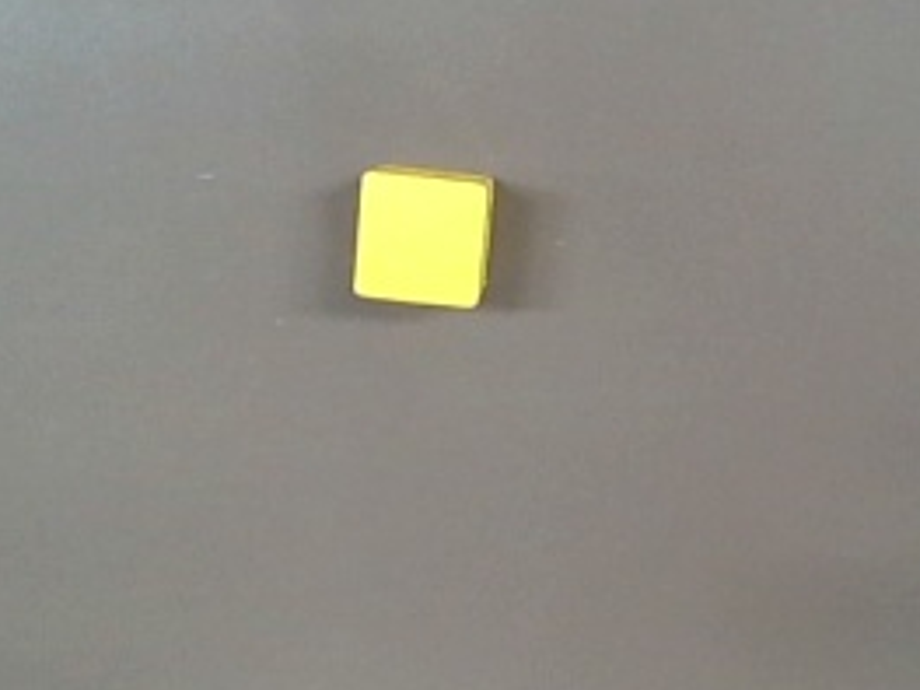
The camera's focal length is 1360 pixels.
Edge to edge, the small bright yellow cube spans 5.0 centimetres.
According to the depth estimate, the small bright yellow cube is 52.2 centimetres from the camera.
